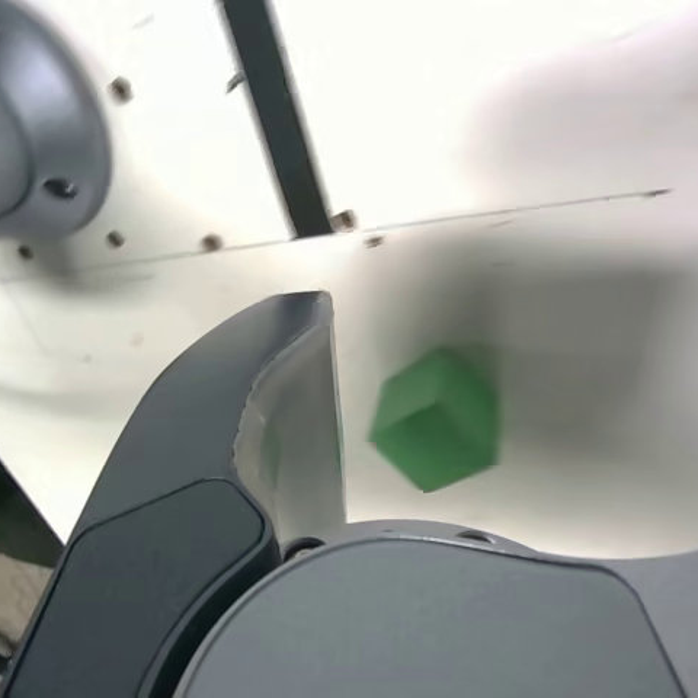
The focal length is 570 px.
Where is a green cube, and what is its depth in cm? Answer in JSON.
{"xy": [435, 428], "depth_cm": 23.0}
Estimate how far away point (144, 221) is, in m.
0.259
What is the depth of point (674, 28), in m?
0.167
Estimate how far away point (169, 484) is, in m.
0.075
